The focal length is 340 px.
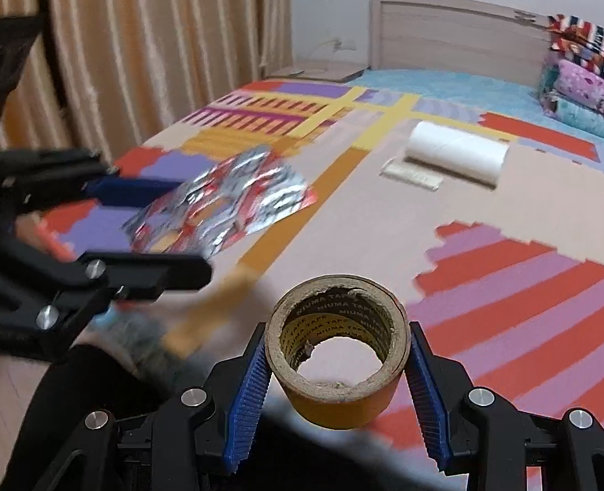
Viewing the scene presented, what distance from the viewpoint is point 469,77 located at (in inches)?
62.45

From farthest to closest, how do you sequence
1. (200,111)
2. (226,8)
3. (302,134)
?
(226,8), (200,111), (302,134)

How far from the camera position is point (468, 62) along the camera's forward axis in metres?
1.57

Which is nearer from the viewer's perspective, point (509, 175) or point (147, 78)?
point (509, 175)

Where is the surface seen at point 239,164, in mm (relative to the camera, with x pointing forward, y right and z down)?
(177, -34, -43)

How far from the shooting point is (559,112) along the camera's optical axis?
1.10 metres

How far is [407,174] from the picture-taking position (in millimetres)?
316

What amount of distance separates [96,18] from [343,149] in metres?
1.37

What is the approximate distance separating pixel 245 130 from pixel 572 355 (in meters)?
0.44

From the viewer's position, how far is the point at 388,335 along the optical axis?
0.355 ft

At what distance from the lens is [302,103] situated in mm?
490

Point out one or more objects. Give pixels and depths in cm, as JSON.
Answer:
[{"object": "nearly spent yellow tape roll", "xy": [339, 361], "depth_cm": 18.4}]

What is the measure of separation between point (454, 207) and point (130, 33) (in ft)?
5.00

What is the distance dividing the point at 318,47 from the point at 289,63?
0.739ft

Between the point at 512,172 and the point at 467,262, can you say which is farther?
the point at 512,172

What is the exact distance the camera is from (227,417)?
74 millimetres

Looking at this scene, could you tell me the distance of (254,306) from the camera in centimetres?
22.2

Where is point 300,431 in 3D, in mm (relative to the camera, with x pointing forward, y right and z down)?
(154, -3, 93)
